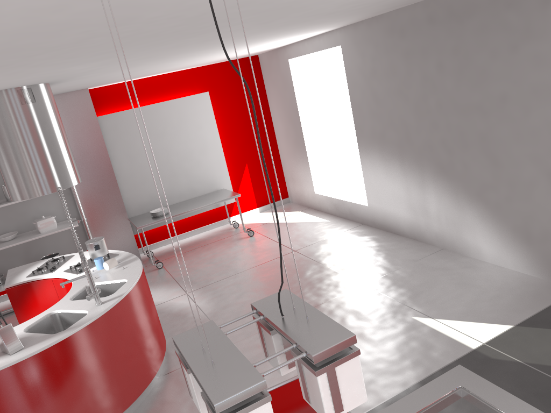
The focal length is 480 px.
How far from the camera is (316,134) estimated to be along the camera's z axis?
24.6 ft

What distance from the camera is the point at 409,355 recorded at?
3646 mm

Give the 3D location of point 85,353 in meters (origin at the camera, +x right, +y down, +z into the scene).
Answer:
(-1.33, 1.03, 3.33)

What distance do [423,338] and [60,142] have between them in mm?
3604

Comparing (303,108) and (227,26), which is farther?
(303,108)

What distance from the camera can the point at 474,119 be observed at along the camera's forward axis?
14.5 feet

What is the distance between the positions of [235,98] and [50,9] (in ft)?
21.0

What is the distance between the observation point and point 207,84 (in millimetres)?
7645

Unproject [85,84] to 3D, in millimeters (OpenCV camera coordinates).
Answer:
(-2241, -1447, 5639)

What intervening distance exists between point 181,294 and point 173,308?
328mm

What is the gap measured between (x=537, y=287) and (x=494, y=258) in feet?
1.95

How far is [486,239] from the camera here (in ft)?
15.5

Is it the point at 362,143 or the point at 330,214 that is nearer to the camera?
the point at 362,143

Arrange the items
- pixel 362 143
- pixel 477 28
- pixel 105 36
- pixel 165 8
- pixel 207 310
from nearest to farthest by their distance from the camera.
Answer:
pixel 165 8
pixel 105 36
pixel 477 28
pixel 207 310
pixel 362 143

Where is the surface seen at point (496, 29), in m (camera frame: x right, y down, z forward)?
(1.82, -1.46, 3.93)

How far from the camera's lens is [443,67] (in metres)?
4.54

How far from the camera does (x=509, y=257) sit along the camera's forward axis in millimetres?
4540

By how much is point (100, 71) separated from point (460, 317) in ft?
12.6

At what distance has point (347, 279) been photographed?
5117 millimetres

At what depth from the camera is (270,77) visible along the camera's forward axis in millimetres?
7781

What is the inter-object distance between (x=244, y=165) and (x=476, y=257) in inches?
170

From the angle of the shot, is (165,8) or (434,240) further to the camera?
(434,240)

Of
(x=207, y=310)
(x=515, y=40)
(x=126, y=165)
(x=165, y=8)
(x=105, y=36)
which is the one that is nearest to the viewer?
(x=165, y=8)
